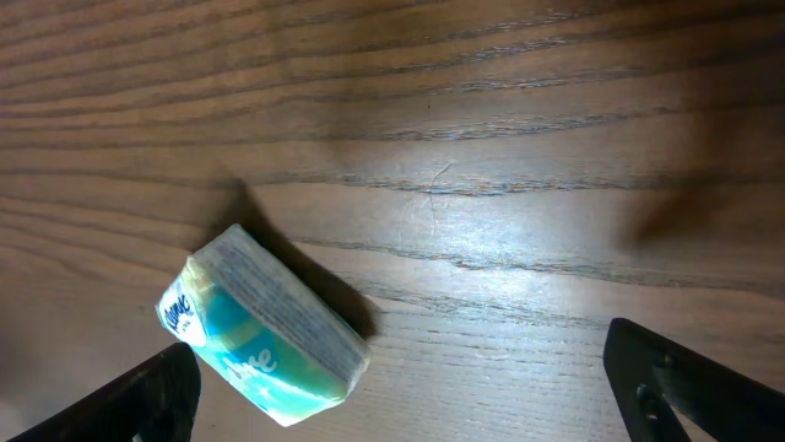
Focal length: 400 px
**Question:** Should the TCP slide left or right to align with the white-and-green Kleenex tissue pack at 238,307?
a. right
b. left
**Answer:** b. left

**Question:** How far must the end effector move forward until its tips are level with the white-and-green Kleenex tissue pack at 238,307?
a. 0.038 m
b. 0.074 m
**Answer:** a. 0.038 m

